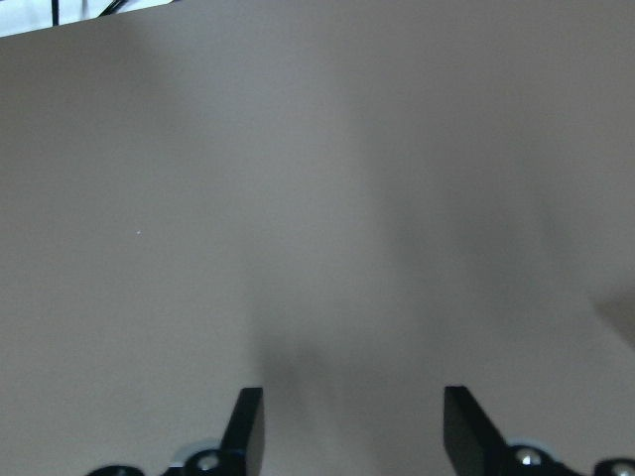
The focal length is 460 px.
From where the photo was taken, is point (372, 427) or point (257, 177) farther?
point (257, 177)

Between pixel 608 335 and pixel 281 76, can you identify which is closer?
pixel 608 335

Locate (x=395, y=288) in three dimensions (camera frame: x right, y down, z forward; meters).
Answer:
(0.037, 0.023, 0.220)

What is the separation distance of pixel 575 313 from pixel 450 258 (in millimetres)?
61

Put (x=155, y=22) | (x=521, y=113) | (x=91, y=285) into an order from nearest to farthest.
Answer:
(x=91, y=285) < (x=521, y=113) < (x=155, y=22)

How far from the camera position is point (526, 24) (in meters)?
0.274

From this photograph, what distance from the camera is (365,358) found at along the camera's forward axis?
20.8cm

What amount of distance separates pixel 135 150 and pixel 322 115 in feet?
0.349

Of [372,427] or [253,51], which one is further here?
[253,51]

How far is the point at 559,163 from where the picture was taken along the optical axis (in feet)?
0.797

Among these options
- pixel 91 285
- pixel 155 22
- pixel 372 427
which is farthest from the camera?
pixel 155 22

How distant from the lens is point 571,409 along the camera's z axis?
194 mm

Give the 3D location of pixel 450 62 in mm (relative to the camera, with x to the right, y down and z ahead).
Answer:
(77, -104, 269)

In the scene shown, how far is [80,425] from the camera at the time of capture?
202 millimetres

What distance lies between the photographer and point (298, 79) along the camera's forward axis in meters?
0.269

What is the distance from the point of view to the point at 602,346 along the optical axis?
0.672 feet

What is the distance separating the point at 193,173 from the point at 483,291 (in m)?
0.161

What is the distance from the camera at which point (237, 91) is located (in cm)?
26.8

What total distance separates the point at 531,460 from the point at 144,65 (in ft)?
0.910

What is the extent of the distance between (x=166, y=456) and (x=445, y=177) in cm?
18.7

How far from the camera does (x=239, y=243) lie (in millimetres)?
233

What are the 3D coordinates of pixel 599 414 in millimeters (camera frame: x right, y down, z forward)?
(118, 73, 193)

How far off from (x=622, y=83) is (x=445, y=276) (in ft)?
0.515
